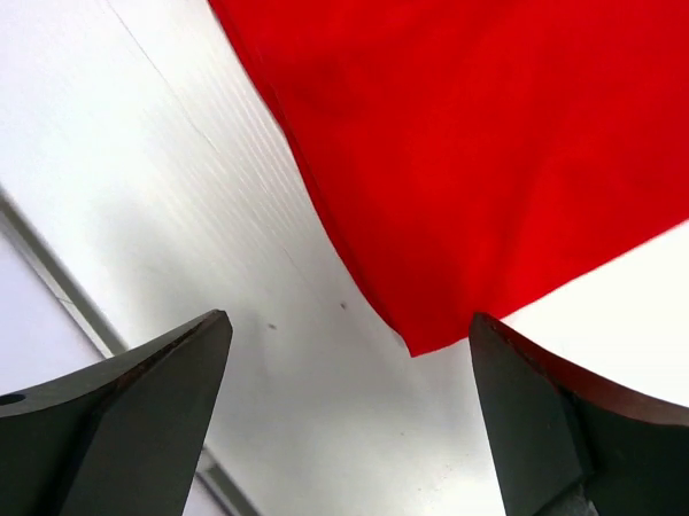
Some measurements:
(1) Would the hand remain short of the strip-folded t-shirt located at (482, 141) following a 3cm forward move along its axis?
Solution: Yes.
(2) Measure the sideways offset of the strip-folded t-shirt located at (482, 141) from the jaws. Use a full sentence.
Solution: Measured left/right from the fingertips, the strip-folded t-shirt located at (482, 141) sits 0.050m to the right.
